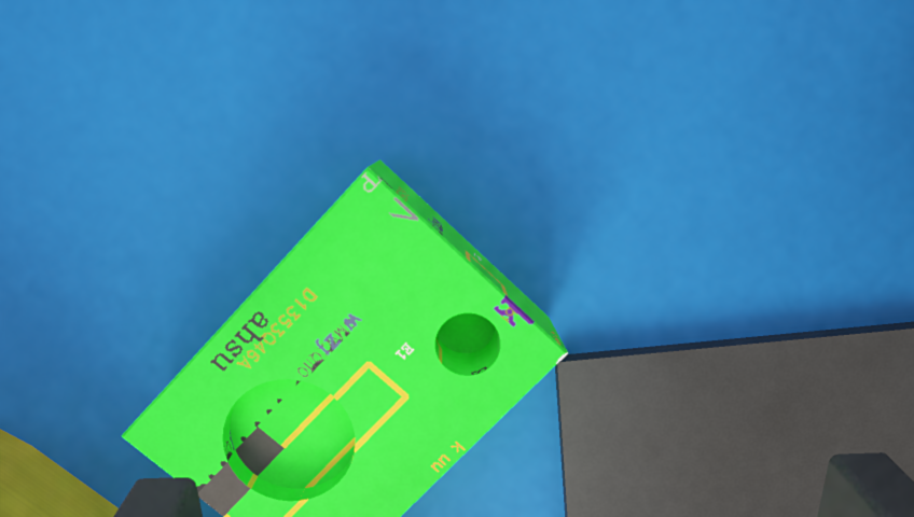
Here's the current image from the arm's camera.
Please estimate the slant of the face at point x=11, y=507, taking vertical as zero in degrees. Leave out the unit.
0
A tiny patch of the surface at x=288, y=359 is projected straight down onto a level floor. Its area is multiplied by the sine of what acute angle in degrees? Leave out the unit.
90
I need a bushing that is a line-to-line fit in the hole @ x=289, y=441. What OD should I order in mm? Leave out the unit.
27
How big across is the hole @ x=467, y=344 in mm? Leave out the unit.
13
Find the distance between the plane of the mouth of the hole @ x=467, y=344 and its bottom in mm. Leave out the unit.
14
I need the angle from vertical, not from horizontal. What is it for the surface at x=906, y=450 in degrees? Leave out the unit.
90
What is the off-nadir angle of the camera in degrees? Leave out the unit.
12
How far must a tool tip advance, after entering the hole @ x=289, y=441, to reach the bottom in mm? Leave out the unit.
5
